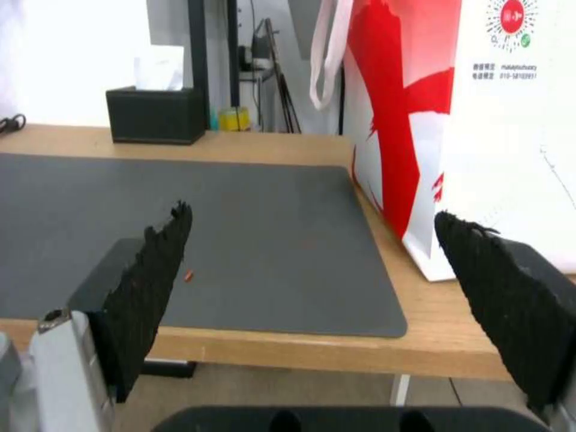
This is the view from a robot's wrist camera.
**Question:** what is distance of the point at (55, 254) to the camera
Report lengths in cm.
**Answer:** The point at (55, 254) sits about 33.7 cm away.

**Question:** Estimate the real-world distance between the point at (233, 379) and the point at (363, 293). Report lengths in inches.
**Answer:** 42.6 in

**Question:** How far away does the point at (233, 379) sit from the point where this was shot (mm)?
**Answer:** Close to 1219 mm.

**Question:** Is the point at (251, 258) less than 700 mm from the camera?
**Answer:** yes

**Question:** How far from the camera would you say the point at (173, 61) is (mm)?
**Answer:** I'd say 738 mm.

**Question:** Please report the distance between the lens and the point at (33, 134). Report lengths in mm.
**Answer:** The point at (33, 134) sits about 750 mm away.

